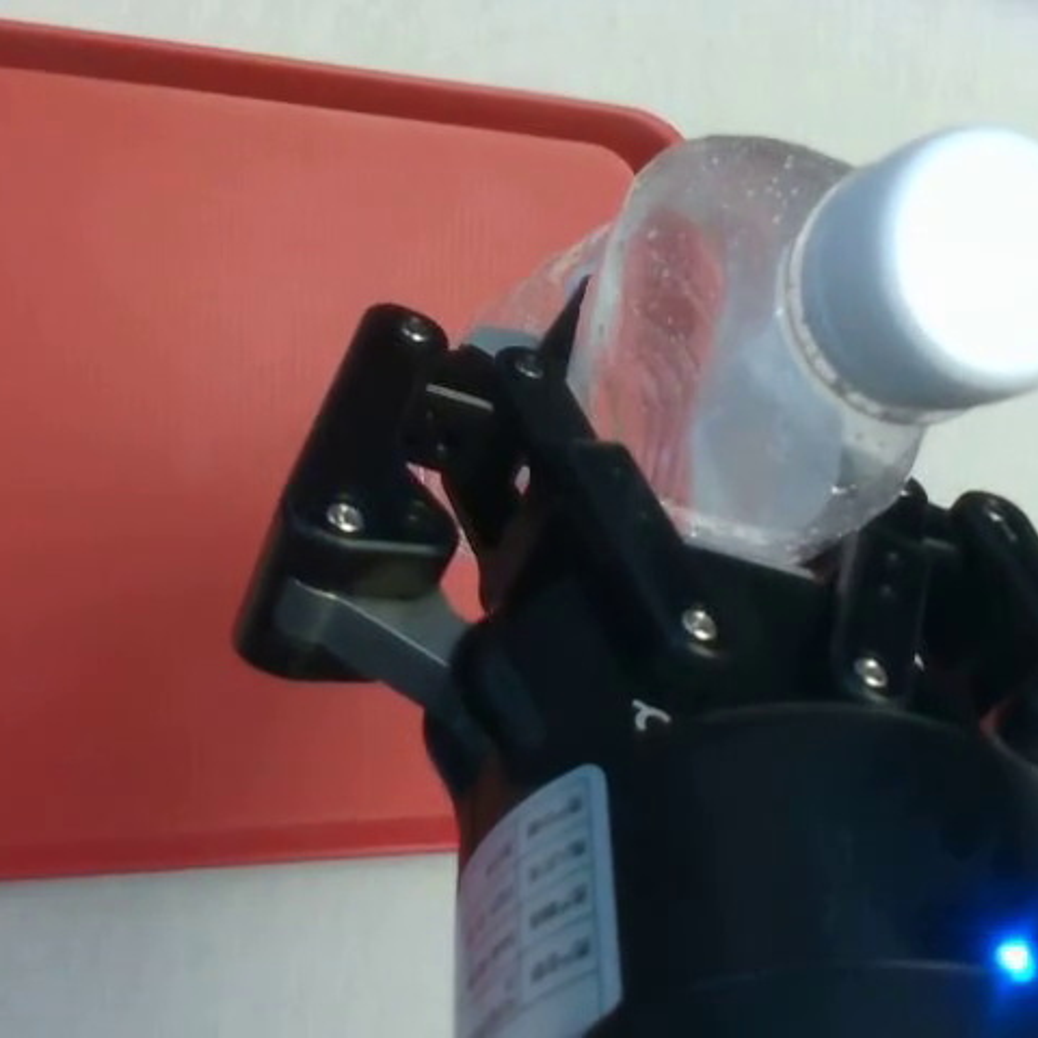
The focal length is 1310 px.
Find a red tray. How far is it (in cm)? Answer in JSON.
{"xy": [98, 258], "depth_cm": 42.4}
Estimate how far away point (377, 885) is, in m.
0.447
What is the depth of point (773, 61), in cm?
50.7
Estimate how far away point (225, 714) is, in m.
0.431
